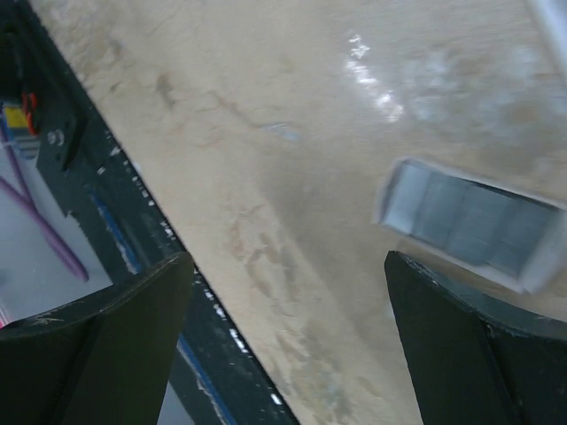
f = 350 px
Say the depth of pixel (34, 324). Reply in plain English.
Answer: It's roughly 0.072 m from the lens.
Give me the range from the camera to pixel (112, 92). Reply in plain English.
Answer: Roughly 0.250 m.
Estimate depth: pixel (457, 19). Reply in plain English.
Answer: It's roughly 0.118 m from the lens.
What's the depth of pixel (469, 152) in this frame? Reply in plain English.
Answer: It's about 0.127 m away.
